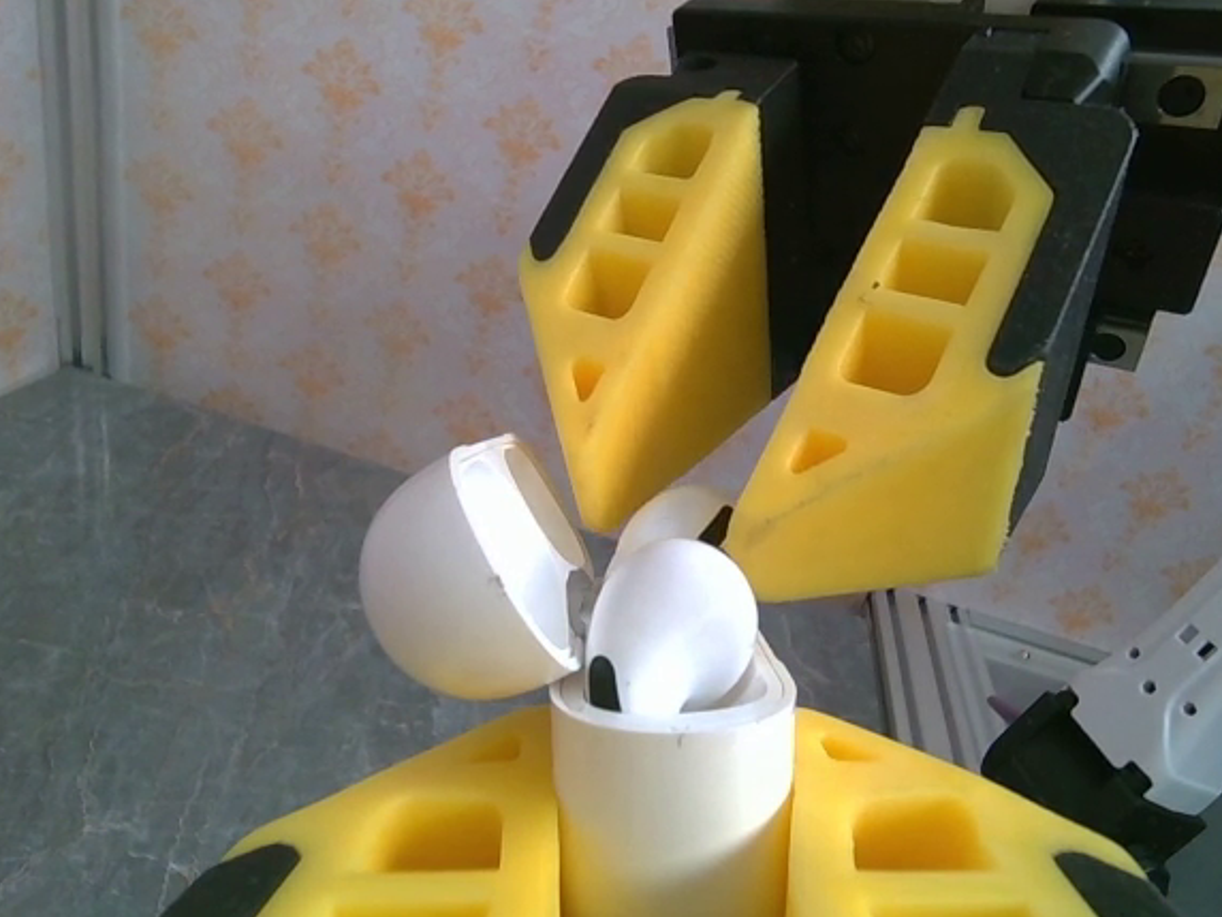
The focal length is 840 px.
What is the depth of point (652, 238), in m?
0.124
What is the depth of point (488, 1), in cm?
58.7
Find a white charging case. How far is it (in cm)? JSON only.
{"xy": [671, 785], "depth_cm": 6.3}
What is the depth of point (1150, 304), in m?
0.137
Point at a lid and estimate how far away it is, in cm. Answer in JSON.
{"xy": [468, 573], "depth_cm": 6.2}
